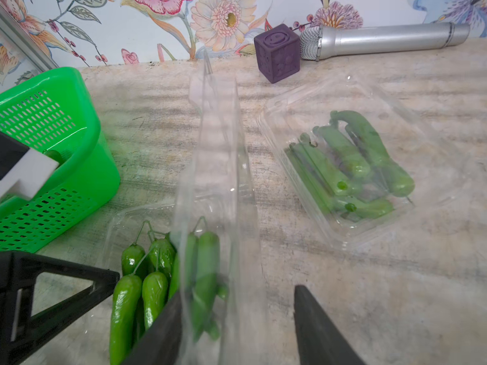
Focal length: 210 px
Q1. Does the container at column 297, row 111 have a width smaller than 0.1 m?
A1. No.

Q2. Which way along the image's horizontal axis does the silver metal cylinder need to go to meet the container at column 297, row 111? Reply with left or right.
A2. Left.

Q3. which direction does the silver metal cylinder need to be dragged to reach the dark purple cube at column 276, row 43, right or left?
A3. Left.

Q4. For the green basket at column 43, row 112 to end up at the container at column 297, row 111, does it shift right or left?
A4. Right.

